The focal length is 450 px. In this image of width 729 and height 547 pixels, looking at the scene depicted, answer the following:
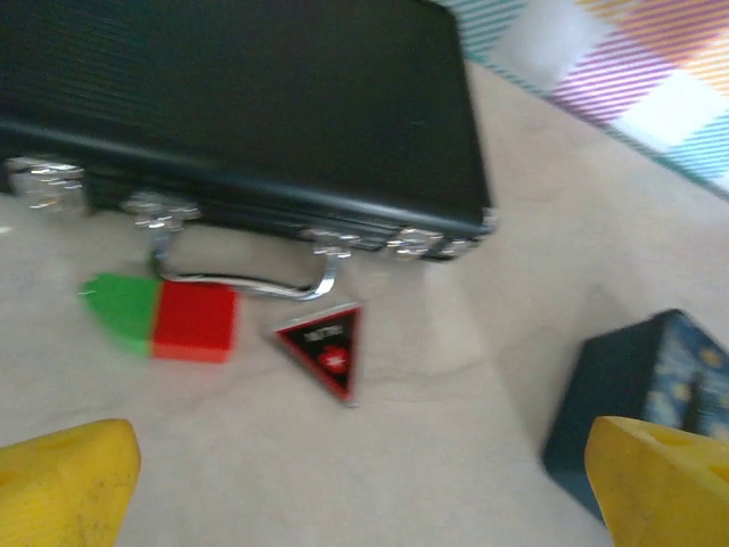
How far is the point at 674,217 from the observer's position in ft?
1.612

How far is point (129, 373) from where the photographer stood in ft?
0.739

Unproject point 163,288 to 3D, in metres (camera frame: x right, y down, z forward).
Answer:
(-0.095, 0.007, 0.217)

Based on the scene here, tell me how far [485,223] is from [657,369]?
0.136 m

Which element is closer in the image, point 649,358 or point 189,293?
point 189,293

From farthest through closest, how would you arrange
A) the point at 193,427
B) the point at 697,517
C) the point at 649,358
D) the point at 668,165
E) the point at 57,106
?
the point at 668,165 → the point at 649,358 → the point at 193,427 → the point at 57,106 → the point at 697,517

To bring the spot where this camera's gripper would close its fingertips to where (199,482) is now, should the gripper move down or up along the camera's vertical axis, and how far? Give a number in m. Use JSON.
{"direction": "down", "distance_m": 0.067}

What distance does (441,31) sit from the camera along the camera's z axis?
33.5 centimetres

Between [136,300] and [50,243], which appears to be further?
[50,243]

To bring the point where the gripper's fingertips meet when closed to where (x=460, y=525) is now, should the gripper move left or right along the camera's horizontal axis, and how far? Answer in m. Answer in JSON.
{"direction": "right", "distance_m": 0.060}

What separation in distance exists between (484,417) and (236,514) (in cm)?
16.5

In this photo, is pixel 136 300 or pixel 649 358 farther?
pixel 649 358

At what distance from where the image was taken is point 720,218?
0.531 meters

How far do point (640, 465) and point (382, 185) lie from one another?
19.9 centimetres

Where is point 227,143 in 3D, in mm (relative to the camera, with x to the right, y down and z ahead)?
(-66, -67, 225)

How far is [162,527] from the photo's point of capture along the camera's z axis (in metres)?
0.206

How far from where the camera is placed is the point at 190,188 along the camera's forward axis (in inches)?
8.87

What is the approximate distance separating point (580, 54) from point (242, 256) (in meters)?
0.415

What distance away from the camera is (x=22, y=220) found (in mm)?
233

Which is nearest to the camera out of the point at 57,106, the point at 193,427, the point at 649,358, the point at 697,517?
the point at 697,517

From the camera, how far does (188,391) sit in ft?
0.763

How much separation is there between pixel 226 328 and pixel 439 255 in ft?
0.497

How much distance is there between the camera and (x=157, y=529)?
0.672 feet

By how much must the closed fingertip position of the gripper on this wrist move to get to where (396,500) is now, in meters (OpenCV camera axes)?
(0.021, 0.093, 0.160)

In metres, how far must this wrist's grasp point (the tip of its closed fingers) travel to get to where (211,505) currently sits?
0.163

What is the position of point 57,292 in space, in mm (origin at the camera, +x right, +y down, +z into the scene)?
(-154, 9, 227)

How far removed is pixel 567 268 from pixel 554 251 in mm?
19
